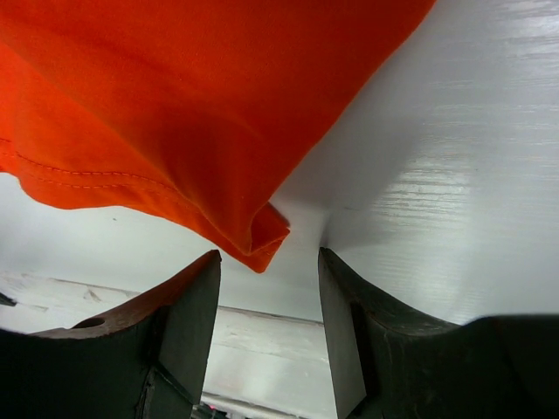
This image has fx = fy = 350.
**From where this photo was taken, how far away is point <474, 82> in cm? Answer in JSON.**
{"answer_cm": 8}

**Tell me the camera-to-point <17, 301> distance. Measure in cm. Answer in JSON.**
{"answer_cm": 39}

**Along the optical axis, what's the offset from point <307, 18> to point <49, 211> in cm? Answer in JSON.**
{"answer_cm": 12}

